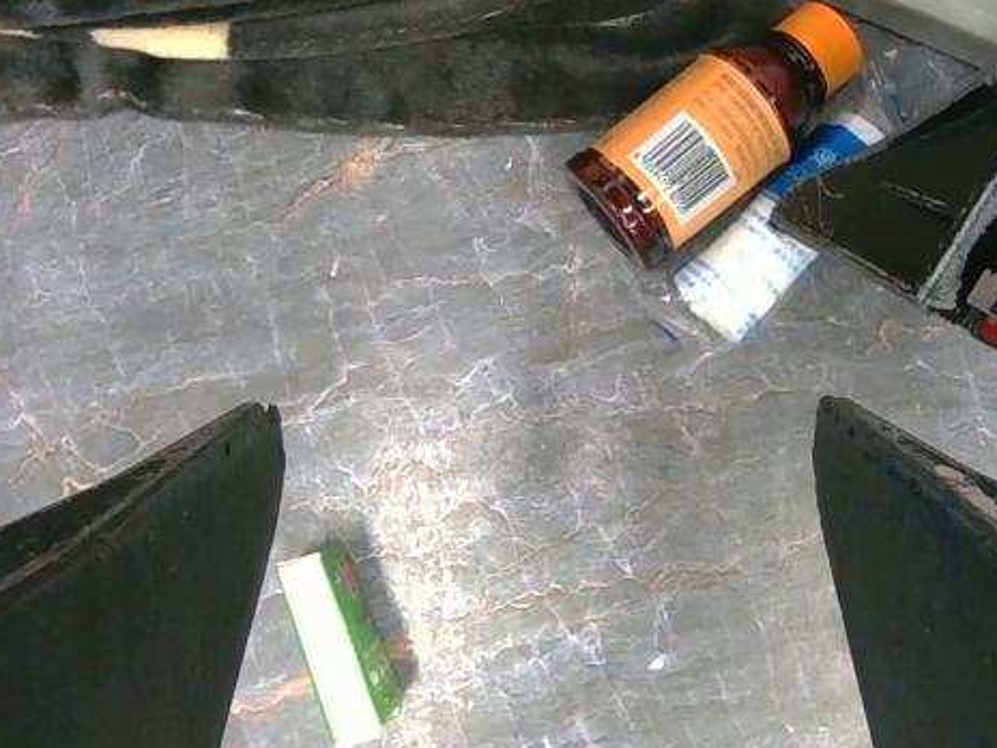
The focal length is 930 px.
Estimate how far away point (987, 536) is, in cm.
9.0
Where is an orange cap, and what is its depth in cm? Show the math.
Location: (817, 24)
Endpoints: (799, 9), (852, 75)
Span in pixels = √((852 − 799)² + (75 − 9)²) = 85 px
Actual span ≈ 2.7 cm
Distance = focal length × actual span / span in pixels = 930 × 2.7 / 85 = 29.5 cm
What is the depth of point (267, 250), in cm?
33.0
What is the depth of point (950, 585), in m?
0.097
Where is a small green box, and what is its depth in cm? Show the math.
Location: (342, 643)
Endpoints: (307, 555), (375, 736)
Span in pixels = √((375 − 307)² + (736 − 555)²) = 193 px
Actual span ≈ 5.8 cm
Distance = focal length × actual span / span in pixels = 930 × 5.8 / 193 = 27.9 cm
